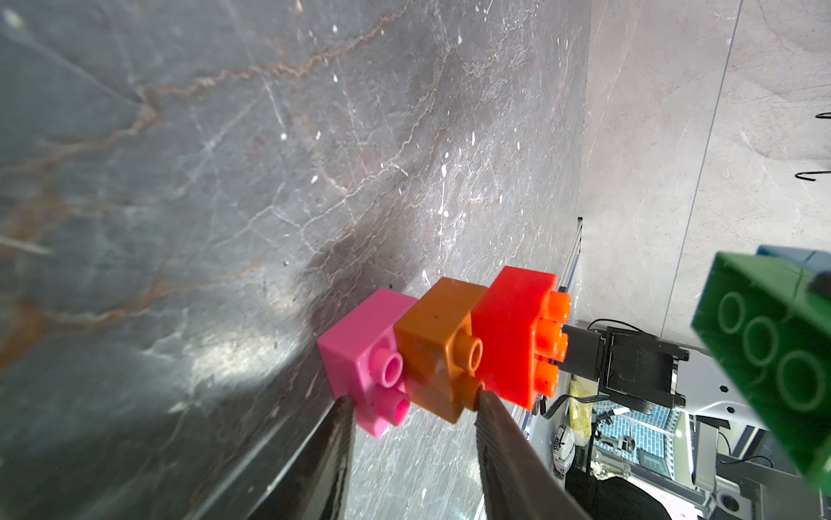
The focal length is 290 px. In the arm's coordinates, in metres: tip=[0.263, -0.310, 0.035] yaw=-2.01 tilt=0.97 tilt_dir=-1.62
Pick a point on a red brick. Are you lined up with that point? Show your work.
Red brick: pixel (508, 325)
Going straight down, the gripper lands at: (414, 413)
Gap right in the image ≈ 0.008 m
Gap up in the image ≈ 0.032 m
Image right, in the arm's axes = (cos(yaw), sin(yaw)) = (cos(-2.01), sin(-2.01)) = (-0.425, -0.905)
Image up, in the arm's axes = (-sin(yaw), cos(yaw)) = (0.905, -0.425)
Move = gap right · image right + gap up · image up = 0.008 · (-0.425, -0.905) + 0.032 · (0.905, -0.425) = (0.026, -0.021) m
Goal = tip + move = (0.263, -0.310) + (0.026, -0.021) = (0.289, -0.331) m
Length of the move = √(0.026² + (-0.021)²) = 0.033 m
Lined up (within 0.02 m)? 0.033 ≥ 0.02, so no
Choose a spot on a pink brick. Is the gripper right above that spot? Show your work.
Pink brick: pixel (355, 346)
Going straight down, the gripper lands at: (414, 413)
Gap right in the image ≈ -0.018 m
Gap up in the image ≈ 0.027 m
Image right, in the arm's axes = (cos(yaw), sin(yaw)) = (cos(-2.01), sin(-2.01)) = (-0.425, -0.905)
Image up, in the arm's axes = (-sin(yaw), cos(yaw)) = (0.905, -0.425)
Move = gap right · image right + gap up · image up = -0.018 · (-0.425, -0.905) + 0.027 · (0.905, -0.425) = (0.032, 0.005) m
Goal = tip + move = (0.263, -0.310) + (0.032, 0.005) = (0.295, -0.305) m
Length of the move = √(0.032² + 0.005²) = 0.032 m
Lined up (within 0.02 m)? 0.032 ≥ 0.02, so no
